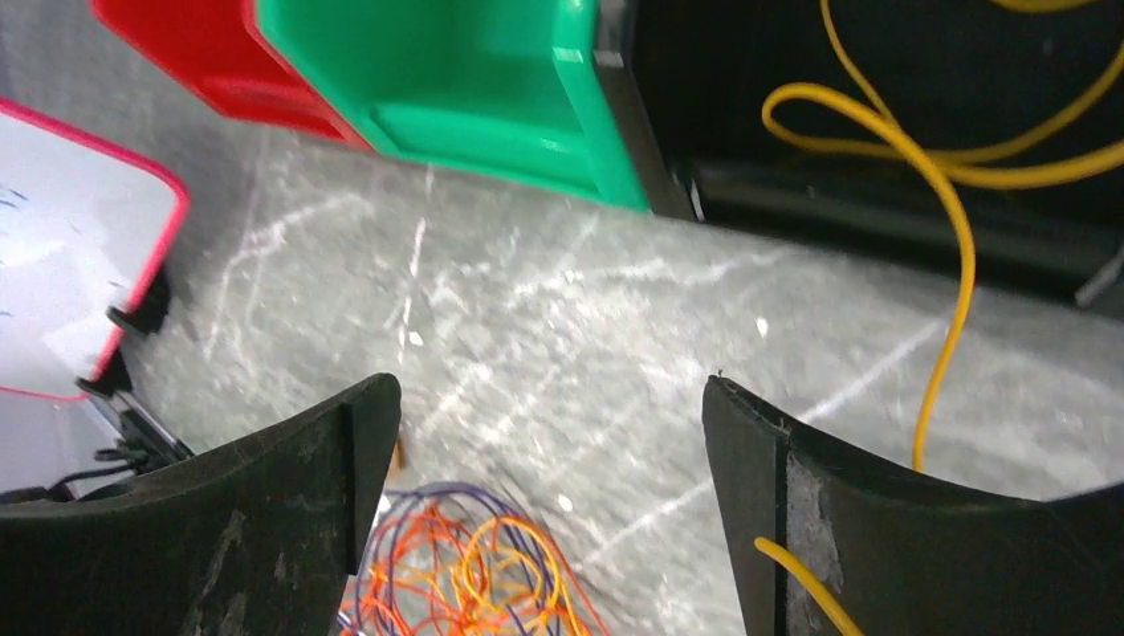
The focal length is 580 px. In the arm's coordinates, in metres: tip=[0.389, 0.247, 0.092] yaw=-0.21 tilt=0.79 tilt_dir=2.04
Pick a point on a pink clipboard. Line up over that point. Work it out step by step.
Pink clipboard: pixel (92, 202)
Where the gripper would land: (676, 314)
Gap right in the image ≈ -0.320 m
Gap up in the image ≈ 0.032 m
Image right, in the arm's axes = (cos(yaw), sin(yaw)) = (cos(-0.21), sin(-0.21)) = (0.978, -0.208)
Image up, in the arm's axes = (-sin(yaw), cos(yaw)) = (0.208, 0.978)
Move = gap right × image right + gap up × image up = -0.320 × (0.978, -0.208) + 0.032 × (0.208, 0.978) = (-0.306, 0.098) m
Goal = tip + move = (0.389, 0.247) + (-0.306, 0.098) = (0.083, 0.345) m
Length of the move = √((-0.306)² + 0.098²) = 0.321 m
Lined up before the move (within 0.02 m)? 0.321 ≥ 0.02, so no
